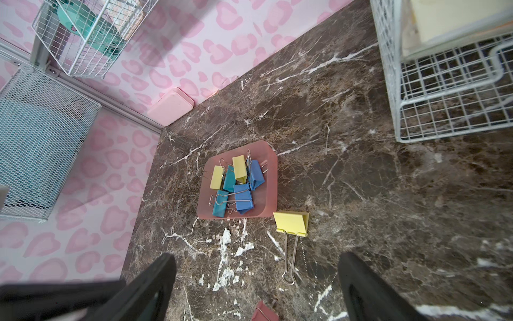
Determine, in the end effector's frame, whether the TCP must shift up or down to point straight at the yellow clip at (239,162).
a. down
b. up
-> a
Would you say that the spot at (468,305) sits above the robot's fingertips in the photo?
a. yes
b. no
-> b
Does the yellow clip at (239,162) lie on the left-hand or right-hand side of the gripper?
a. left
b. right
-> a
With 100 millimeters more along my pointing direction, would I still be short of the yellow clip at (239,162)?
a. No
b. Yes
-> b
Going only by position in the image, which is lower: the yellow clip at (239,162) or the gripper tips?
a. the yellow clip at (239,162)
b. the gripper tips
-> b
